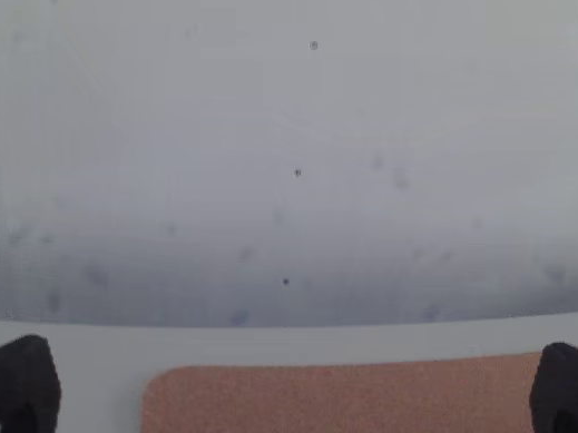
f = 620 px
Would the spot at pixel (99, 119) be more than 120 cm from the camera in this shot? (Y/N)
N
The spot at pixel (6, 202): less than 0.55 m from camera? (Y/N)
N
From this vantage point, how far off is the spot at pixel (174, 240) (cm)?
74.8 cm
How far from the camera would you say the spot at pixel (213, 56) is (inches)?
25.6 in
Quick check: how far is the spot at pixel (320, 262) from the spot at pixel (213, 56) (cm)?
29.8 cm
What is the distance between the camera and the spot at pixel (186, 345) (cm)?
44.9 cm
